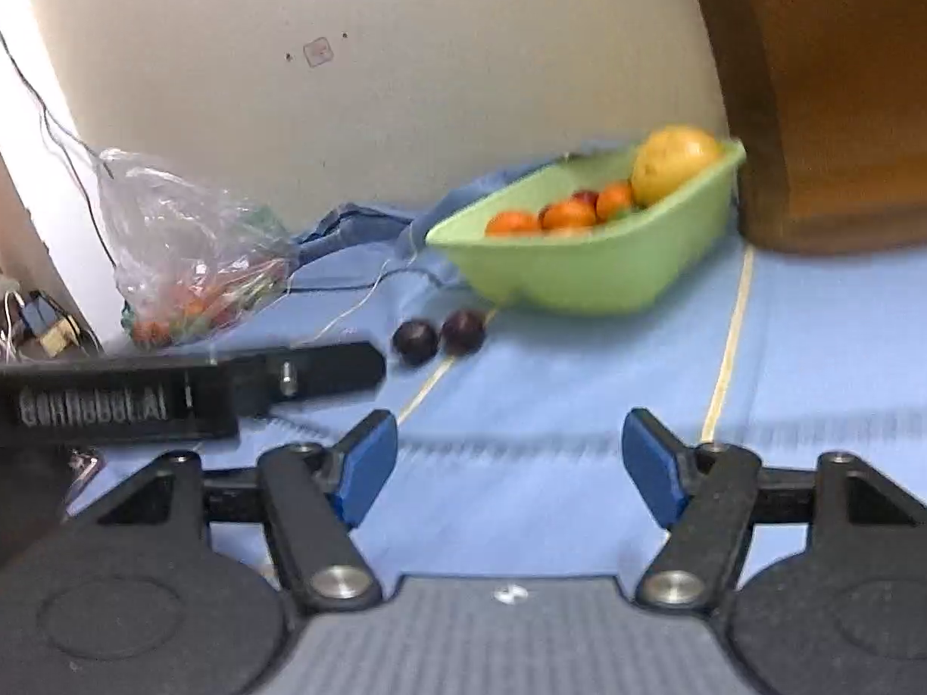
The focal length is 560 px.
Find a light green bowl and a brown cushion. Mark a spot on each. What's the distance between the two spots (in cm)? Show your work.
Light green bowl: at (615, 267), depth ≈ 29.6 cm
Brown cushion: at (922, 58), depth ≈ 26.9 cm
Offset in the image plane ≈ 25.1 cm
Depth offset = 29.6 - 26.9 = 2.7 cm
Distance = sqrt(offset in the image plane^2 + depth offset^2) = sqrt(25.1^2 + 2.7^2) = 25.2 cm
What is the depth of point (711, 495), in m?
0.08
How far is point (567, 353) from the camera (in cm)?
29.5
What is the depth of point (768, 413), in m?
0.21
